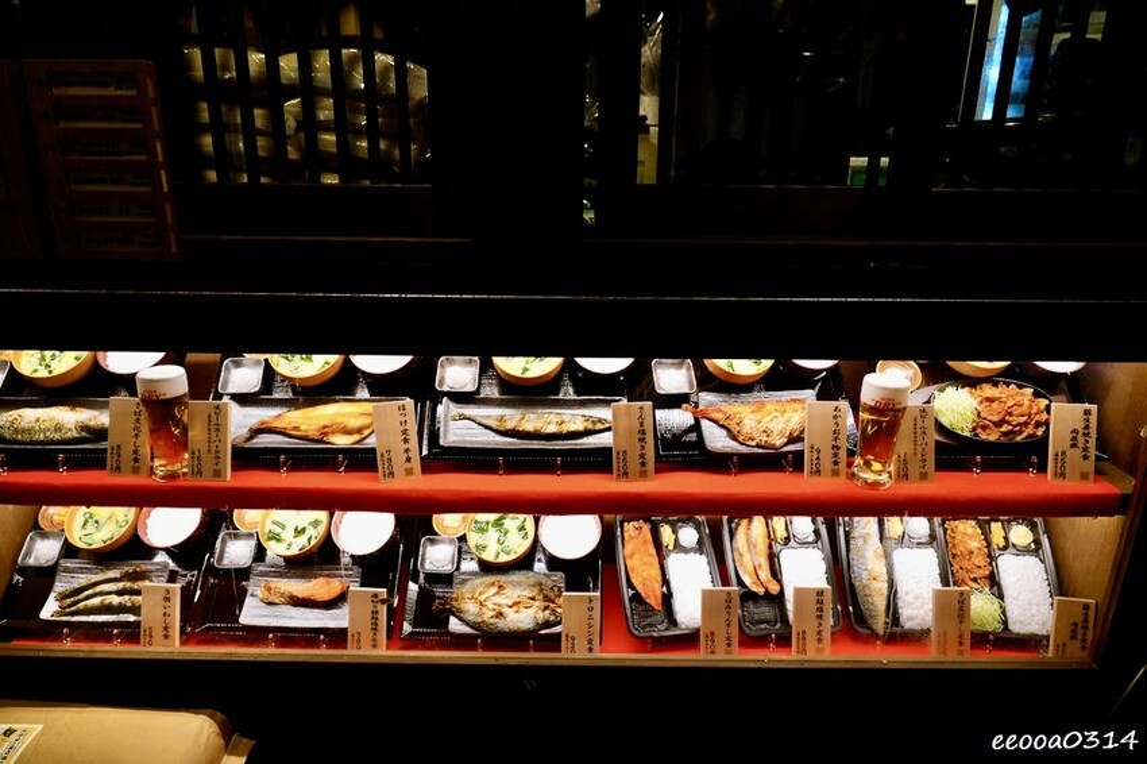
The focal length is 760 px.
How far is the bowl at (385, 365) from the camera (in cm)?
130.4
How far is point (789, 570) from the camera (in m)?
1.334
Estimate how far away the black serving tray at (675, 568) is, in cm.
137.8
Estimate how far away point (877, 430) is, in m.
1.119
